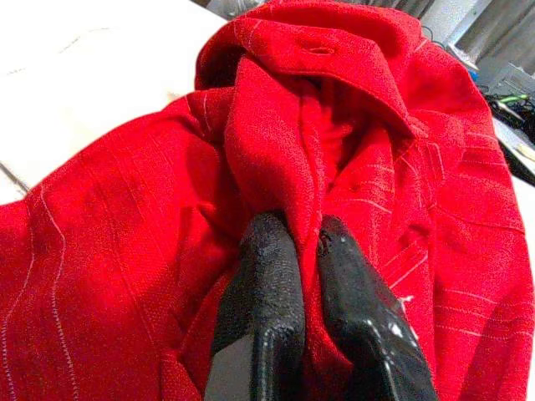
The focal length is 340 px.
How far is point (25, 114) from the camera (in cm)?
19.5
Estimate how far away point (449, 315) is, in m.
0.120
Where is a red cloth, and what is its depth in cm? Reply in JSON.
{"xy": [323, 109], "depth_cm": 11.7}
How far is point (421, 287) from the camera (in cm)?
11.4
